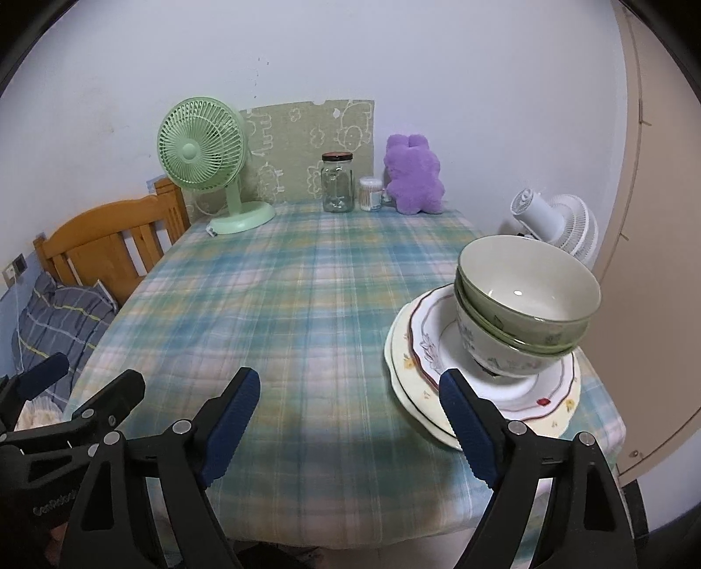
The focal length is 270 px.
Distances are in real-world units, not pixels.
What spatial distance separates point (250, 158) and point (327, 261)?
1.371 feet

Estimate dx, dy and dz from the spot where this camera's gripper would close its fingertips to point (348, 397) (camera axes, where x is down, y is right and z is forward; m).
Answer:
(0.055, -0.002, 0.113)

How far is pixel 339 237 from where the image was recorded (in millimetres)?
503

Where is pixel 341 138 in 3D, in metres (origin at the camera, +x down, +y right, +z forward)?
(-0.407, -0.018, 0.597)

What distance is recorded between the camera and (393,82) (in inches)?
19.77

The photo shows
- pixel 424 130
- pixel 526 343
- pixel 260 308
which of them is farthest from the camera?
pixel 424 130

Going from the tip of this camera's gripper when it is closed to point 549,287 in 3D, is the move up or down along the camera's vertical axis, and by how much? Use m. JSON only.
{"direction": "up", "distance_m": 0.048}

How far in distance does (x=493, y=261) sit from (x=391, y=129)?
0.544 meters

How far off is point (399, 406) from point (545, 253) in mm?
199

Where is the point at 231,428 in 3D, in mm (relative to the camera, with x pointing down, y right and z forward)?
(43, -39, 78)

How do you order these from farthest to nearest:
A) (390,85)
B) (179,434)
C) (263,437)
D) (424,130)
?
(424,130) → (390,85) → (263,437) → (179,434)

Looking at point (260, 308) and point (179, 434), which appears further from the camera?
point (260, 308)

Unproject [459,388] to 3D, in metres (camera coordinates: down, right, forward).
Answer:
(0.033, 0.041, 0.091)

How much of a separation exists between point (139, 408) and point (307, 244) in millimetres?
382

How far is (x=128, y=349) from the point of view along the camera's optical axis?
27.8 centimetres

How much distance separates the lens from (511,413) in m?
0.167

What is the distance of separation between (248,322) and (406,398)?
0.217 meters

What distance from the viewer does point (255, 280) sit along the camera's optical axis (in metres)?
0.397

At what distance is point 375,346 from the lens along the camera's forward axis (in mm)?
291

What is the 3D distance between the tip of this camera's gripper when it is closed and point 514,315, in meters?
0.102

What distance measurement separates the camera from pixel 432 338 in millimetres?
246

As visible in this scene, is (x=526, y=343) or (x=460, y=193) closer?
(x=526, y=343)

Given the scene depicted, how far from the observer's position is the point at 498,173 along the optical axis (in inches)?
25.86

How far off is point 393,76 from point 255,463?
0.776 meters

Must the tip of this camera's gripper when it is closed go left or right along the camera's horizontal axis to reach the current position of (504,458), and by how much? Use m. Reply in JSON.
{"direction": "right", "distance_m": 0.044}

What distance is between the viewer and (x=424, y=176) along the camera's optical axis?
1.826 ft

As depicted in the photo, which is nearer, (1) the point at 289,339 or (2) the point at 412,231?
(1) the point at 289,339
